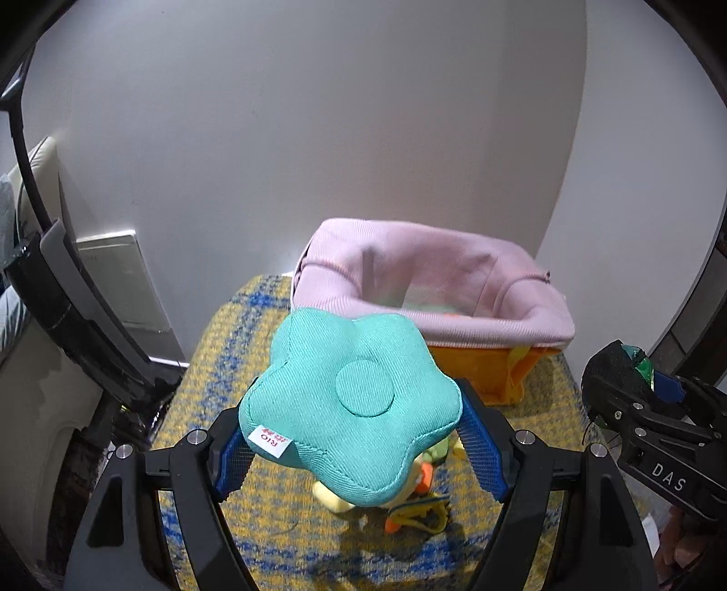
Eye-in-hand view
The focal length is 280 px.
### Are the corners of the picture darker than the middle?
Yes, the corners are darker than the middle of the picture.

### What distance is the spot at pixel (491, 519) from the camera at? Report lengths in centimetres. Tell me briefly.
21.1 cm, roughly.

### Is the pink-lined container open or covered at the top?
Open at the top

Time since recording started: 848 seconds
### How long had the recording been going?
The recording had been going for 848 seconds.

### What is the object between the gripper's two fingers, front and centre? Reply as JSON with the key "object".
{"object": "teal flower-shaped cushion"}

